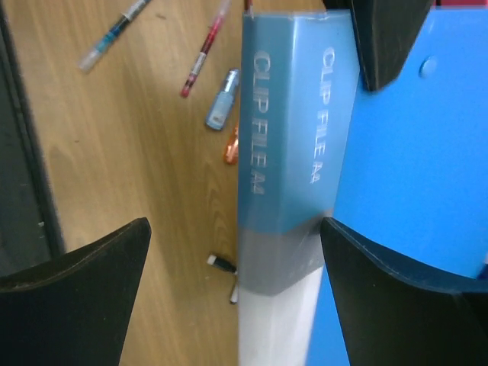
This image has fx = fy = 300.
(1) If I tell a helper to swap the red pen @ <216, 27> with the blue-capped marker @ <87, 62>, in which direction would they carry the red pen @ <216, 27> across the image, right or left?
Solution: left
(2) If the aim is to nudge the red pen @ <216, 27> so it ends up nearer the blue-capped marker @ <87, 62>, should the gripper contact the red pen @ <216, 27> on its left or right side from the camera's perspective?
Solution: right
